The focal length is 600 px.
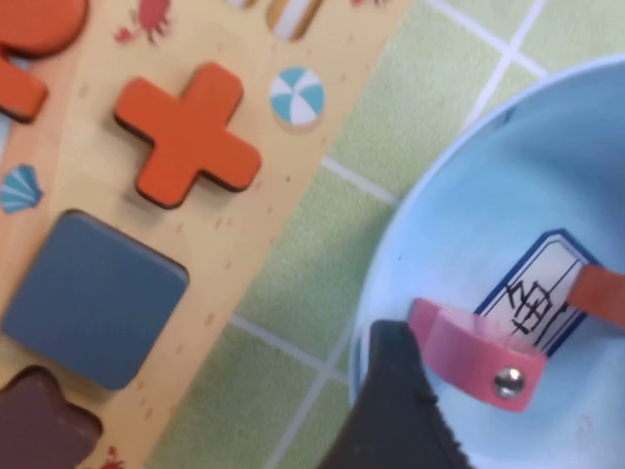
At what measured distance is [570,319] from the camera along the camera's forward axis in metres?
0.173

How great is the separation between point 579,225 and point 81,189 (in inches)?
5.29

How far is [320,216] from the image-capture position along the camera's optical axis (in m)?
0.168

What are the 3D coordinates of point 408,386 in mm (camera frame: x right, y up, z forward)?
(14, -21, 85)

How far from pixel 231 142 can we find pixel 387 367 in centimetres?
8.3

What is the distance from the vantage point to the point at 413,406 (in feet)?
0.259

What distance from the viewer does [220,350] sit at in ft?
0.561

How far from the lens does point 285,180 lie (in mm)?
165

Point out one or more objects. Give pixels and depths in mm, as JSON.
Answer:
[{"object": "blue-grey square", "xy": [92, 298], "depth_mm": 154}, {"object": "orange plus", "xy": [187, 132], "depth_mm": 155}, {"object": "label card", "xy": [536, 296], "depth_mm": 171}]

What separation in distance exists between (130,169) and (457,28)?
0.096m

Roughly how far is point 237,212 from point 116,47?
0.052m

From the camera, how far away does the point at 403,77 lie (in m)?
0.167

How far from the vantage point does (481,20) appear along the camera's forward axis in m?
0.168

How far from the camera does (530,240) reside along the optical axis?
0.168 m

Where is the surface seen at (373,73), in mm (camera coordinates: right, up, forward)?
(16, 44, 165)
